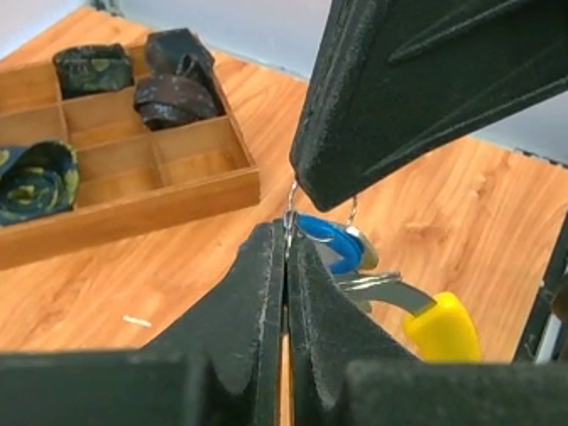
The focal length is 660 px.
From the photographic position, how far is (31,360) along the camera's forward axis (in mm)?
36

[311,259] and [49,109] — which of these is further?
[49,109]

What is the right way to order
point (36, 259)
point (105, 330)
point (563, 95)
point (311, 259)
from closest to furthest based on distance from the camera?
point (311, 259)
point (105, 330)
point (36, 259)
point (563, 95)

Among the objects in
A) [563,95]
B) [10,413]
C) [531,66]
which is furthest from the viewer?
[563,95]

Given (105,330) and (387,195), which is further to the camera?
(387,195)

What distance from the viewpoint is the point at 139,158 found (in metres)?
0.69

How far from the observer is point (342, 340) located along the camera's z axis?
8.6cm

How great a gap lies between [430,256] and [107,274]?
30.2 cm

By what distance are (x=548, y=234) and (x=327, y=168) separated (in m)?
0.56

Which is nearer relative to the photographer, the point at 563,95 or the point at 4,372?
the point at 4,372

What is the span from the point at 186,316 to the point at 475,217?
1.969ft

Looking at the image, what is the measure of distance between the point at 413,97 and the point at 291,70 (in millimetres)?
771

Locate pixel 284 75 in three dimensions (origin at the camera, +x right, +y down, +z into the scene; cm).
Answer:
(0.1, -17.3, 82.1)

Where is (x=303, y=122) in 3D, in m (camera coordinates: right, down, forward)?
(0.005, -0.022, 0.158)

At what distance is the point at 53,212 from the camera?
0.61 meters

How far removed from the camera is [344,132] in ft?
0.47

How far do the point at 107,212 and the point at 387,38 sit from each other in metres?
0.51

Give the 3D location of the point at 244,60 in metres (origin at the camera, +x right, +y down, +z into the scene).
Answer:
(-0.056, -0.215, 0.915)

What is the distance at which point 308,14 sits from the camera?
82.1 centimetres

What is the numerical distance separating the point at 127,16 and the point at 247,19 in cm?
22.1

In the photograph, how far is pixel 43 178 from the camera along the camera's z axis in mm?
636

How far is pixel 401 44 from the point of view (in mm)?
137

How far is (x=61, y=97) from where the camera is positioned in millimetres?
728
